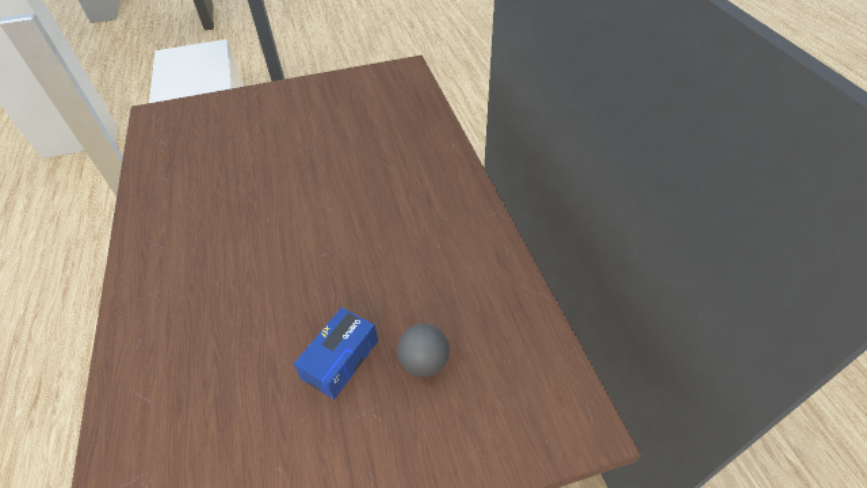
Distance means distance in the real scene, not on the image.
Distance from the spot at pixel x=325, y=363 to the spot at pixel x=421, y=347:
0.13 meters
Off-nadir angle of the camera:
41 deg
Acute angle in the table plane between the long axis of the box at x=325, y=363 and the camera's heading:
33 deg
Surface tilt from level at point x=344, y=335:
0 deg
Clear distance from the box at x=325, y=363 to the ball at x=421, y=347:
0.04 meters
